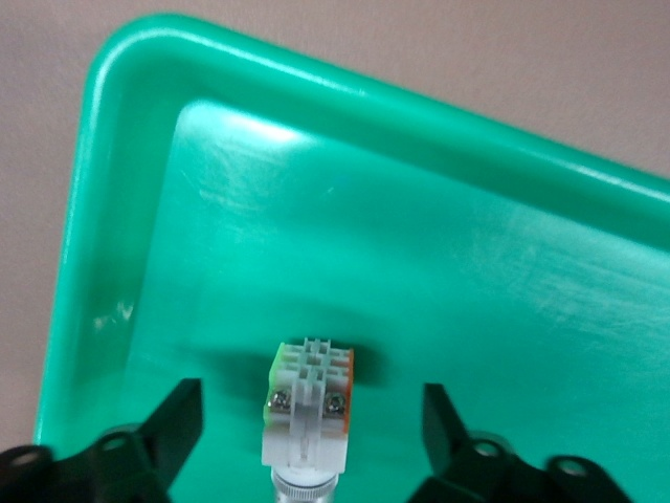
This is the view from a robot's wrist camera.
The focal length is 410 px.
Question: I want to know how far the green tray at (268, 196) is from the camera.
[1] 0.08 meters [2] 0.16 meters [3] 0.32 meters
Answer: [2]

Question: With depth held fixed, what translation aligns the gripper with the green tray at (268, 196)?
[1] 0.02 meters to the left / 0.09 meters down [2] 0.02 meters to the left / 0.09 meters up
Answer: [2]

